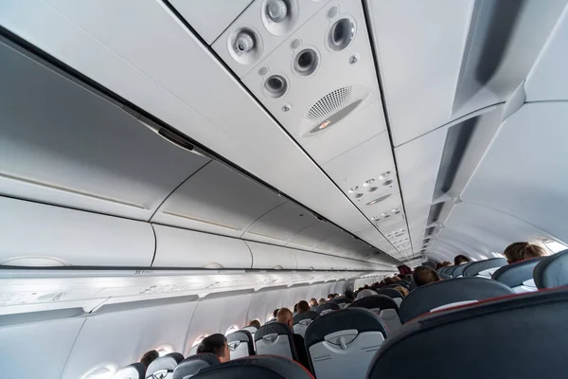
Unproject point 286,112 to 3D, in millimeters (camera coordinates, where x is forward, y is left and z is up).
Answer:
(1749, -20, 662)

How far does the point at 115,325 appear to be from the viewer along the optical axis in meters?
4.20

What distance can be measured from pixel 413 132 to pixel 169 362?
5344mm

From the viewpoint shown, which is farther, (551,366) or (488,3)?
(488,3)

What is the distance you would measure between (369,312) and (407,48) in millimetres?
2367

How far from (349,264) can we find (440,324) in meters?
13.1

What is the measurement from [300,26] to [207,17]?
52 centimetres

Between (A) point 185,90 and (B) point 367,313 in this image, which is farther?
(B) point 367,313

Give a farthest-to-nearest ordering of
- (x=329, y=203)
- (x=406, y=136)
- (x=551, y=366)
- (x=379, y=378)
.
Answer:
1. (x=329, y=203)
2. (x=406, y=136)
3. (x=379, y=378)
4. (x=551, y=366)

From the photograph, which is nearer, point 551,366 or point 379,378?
point 551,366

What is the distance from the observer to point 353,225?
5883 millimetres

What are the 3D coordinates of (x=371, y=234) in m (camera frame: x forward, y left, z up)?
(7.61, -3.27, -1.68)

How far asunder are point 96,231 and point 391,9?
3.24m

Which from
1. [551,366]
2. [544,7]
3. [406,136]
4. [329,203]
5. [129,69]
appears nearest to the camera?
[551,366]

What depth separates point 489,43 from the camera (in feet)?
6.19

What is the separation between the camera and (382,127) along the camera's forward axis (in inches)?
87.4

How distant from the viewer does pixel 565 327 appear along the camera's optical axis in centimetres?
48

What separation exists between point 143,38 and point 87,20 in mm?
217

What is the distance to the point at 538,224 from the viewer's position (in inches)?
182

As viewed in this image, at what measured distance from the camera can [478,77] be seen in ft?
7.05

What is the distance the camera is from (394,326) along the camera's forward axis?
359 cm

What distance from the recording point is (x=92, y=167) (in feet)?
6.63

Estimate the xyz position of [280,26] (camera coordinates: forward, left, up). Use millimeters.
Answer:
(1190, 19, 954)
